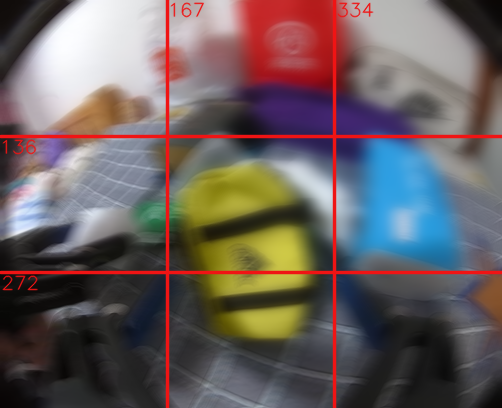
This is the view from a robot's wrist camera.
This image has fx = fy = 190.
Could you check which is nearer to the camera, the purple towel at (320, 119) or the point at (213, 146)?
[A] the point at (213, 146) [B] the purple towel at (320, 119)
A
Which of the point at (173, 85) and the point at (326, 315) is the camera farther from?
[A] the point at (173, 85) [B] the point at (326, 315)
A
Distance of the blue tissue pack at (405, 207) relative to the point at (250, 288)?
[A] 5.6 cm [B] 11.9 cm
B
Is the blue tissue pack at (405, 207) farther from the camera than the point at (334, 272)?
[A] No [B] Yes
A
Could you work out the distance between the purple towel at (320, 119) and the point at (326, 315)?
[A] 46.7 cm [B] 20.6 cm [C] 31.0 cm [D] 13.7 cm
C
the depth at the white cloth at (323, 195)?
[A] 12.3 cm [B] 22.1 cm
A
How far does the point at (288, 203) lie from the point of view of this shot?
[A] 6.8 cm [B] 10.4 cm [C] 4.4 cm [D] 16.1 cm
B
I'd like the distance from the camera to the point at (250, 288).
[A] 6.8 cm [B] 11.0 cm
B
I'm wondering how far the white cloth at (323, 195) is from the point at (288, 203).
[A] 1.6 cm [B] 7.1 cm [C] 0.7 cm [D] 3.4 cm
D
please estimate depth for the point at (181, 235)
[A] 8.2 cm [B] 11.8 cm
B
